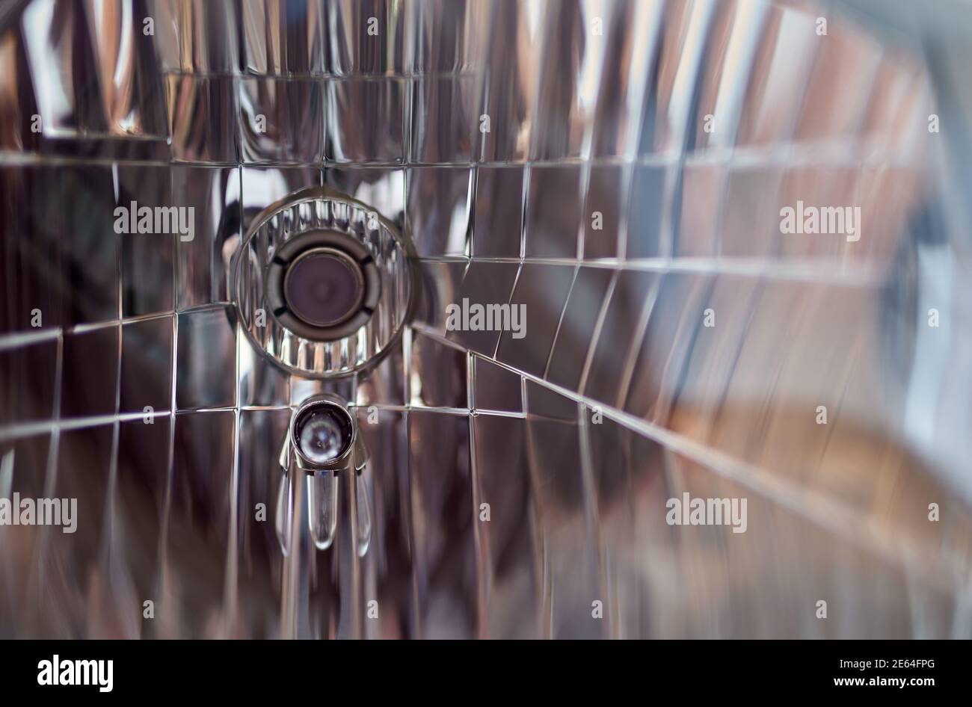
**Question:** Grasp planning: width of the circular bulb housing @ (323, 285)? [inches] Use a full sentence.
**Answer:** Side to side, the width of the circular bulb housing @ (323, 285) is about 1.0 inches.

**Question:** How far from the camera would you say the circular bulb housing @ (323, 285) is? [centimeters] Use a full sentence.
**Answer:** The camera is separated from the circular bulb housing @ (323, 285) by 20.8 centimeters.

